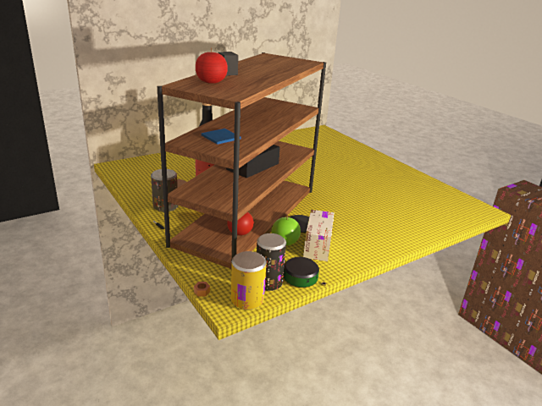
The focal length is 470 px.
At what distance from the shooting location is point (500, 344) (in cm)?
203.8

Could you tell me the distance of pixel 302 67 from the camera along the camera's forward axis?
1287 millimetres

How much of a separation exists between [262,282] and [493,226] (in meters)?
0.85

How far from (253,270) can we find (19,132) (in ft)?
6.85

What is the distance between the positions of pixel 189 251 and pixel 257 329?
0.95m

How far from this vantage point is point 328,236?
1179 millimetres

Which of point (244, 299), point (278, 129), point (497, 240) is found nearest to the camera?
point (244, 299)

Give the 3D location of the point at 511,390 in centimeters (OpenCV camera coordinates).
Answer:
(93.3, 72.7, 182.8)

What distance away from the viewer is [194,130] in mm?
1187

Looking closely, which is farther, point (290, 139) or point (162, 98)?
point (290, 139)

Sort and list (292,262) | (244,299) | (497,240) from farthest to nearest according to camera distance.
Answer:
1. (497,240)
2. (292,262)
3. (244,299)

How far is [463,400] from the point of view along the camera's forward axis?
1.77 metres

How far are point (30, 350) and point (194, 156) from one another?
51.56 inches

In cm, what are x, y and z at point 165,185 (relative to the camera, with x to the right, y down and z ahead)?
(-25.5, -4.2, 114.1)

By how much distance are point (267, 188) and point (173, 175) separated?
30.3cm

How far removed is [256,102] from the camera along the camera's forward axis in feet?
4.70

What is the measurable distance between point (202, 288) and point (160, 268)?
38.64 inches

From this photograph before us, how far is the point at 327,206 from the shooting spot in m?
1.48

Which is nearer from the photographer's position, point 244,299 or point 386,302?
point 244,299

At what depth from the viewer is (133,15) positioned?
1.52 m

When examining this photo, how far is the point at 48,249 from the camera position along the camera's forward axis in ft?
8.09

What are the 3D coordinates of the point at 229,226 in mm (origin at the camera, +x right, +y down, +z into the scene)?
(-111, 61, 1246)

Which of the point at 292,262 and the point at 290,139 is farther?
the point at 290,139
